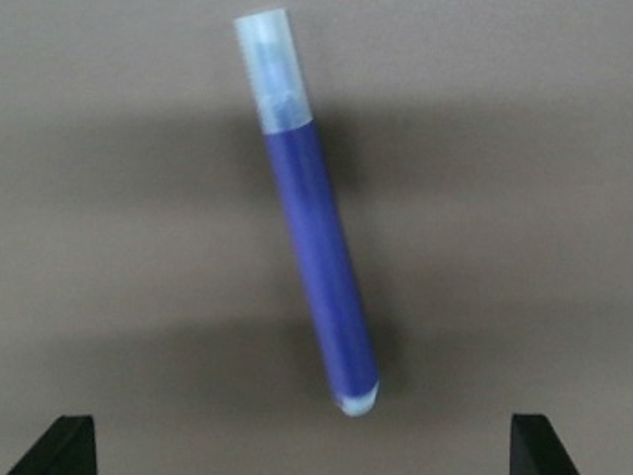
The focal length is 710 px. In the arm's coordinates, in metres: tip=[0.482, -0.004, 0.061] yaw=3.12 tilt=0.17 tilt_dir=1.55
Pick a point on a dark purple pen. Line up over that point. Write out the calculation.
Dark purple pen: at (316, 249)
Where the gripper would land: (315, 309)
Error right in the image ≈ 0.001 m
Error up in the image ≈ 0.021 m
Image right, in the arm's axes = (cos(yaw), sin(yaw)) = (cos(3.12), sin(3.12)) = (-1.000, 0.022)
Image up, in the arm's axes = (-sin(yaw), cos(yaw)) = (-0.022, -1.000)
Move = error right · image right + error up · image up = 0.001 · (-1.000, 0.022) + 0.021 · (-0.022, -1.000) = (-0.001, -0.021) m
Target = tip + move = (0.482, -0.004) + (-0.001, -0.021) = (0.481, -0.025) m
Distance to move = √((-0.001)² + (-0.021)²) = 0.021 m
Lined up to begin with (within 0.02 m)? 0.021 ≥ 0.02, so no
